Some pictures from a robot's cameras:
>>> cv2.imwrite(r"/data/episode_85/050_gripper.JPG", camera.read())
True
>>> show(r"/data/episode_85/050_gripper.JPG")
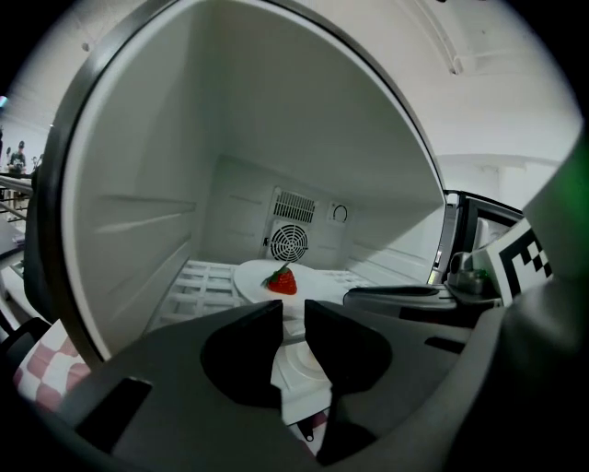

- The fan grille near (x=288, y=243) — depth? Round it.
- about 27 cm
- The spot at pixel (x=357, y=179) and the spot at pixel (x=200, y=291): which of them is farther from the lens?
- the spot at pixel (x=357, y=179)
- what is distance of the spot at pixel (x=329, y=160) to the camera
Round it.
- about 17 cm
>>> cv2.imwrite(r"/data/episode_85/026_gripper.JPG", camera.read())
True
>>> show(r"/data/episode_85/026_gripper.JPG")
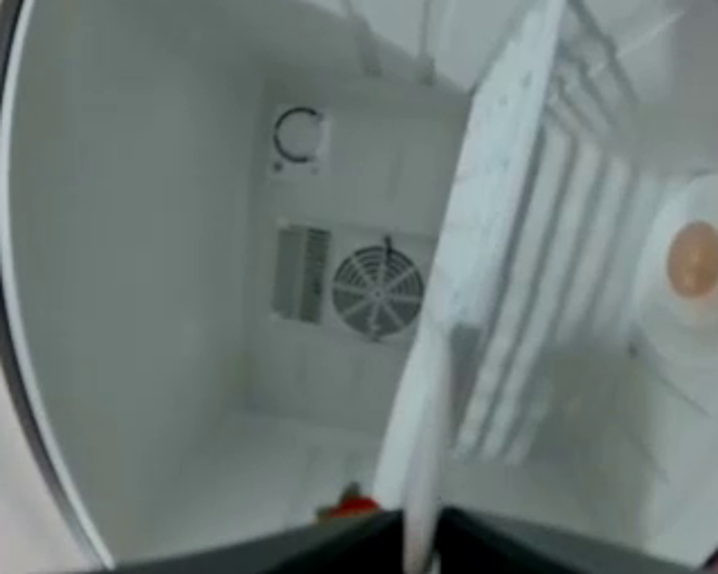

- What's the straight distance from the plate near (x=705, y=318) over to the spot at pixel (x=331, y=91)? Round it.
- about 34 cm
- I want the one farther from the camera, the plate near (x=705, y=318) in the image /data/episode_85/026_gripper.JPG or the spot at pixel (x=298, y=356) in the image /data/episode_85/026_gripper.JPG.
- the spot at pixel (x=298, y=356) in the image /data/episode_85/026_gripper.JPG
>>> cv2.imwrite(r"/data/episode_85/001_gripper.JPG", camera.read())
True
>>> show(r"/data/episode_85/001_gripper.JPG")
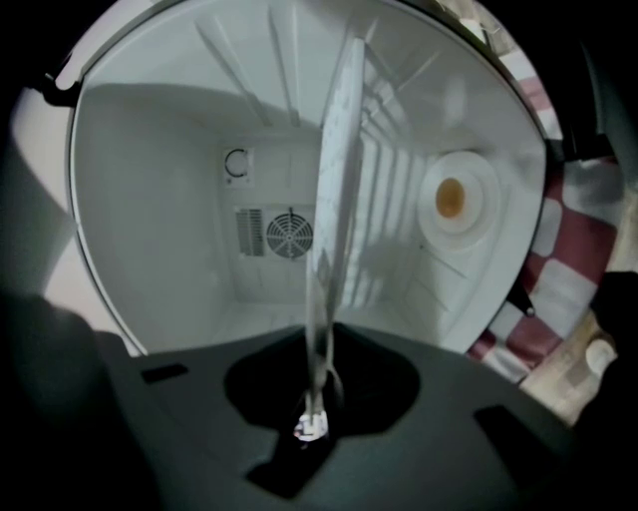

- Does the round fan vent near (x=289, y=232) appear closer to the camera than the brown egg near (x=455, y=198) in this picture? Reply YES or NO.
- NO
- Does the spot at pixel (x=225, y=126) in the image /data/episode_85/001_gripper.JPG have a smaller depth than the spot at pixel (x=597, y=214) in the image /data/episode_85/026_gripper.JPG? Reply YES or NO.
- YES
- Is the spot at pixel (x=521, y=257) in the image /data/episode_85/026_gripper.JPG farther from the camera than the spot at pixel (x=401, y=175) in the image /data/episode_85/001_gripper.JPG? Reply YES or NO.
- YES
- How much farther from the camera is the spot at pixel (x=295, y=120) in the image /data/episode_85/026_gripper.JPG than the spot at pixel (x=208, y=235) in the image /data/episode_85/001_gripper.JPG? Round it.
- 7 cm
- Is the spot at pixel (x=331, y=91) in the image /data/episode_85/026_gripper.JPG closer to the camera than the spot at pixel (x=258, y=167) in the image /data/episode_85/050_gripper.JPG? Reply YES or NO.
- NO
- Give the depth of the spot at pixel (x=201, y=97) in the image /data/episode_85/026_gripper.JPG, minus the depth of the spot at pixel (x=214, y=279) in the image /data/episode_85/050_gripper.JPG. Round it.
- 6 cm
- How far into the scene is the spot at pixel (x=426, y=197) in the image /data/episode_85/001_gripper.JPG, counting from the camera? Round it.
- about 22 cm
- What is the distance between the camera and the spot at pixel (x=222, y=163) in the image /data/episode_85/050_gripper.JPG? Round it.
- about 20 cm
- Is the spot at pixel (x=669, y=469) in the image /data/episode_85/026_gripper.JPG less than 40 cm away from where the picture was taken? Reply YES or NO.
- YES
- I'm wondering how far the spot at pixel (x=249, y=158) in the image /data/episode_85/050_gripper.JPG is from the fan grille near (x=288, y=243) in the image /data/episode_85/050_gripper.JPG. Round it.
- about 17 cm
